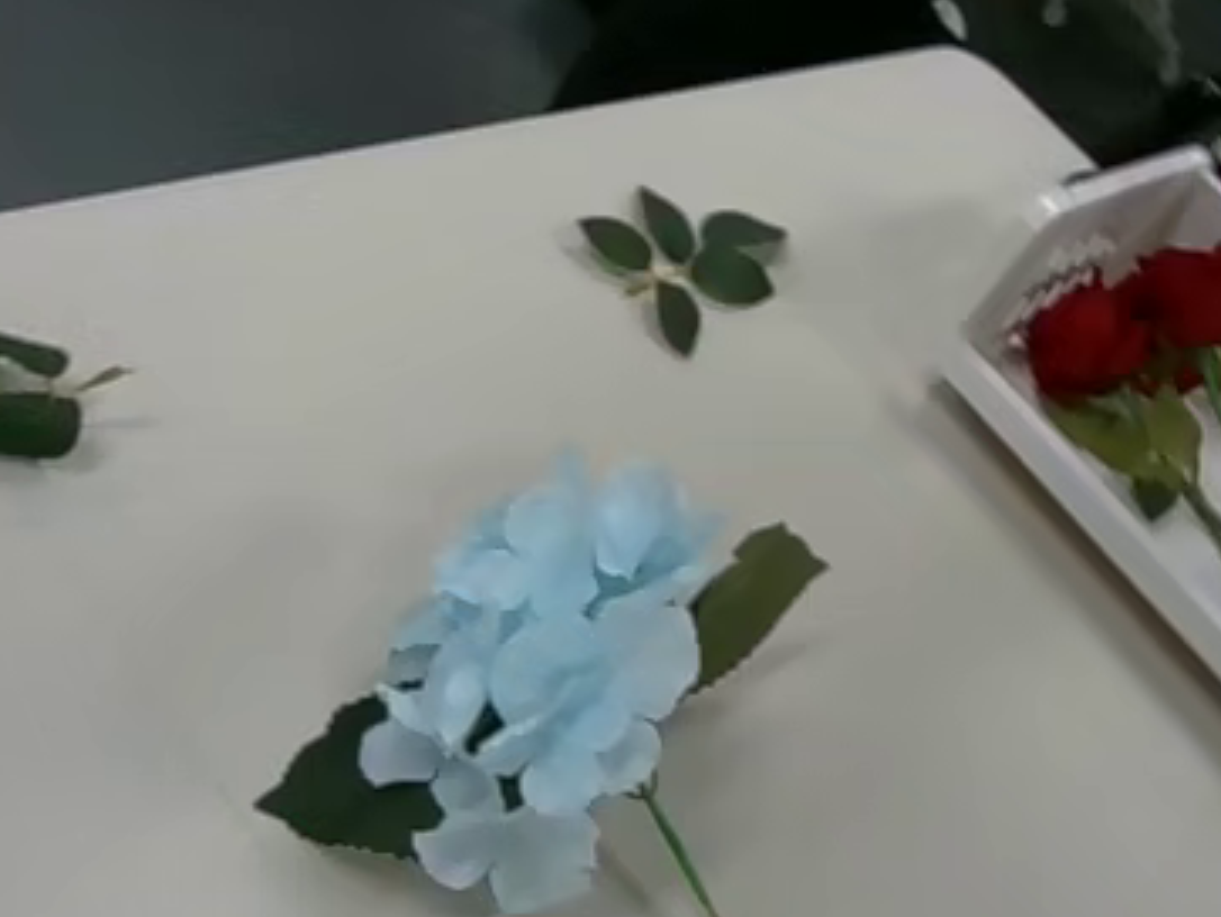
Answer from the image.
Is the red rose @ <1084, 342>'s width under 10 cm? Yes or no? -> yes
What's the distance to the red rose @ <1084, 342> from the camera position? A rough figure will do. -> 76 cm
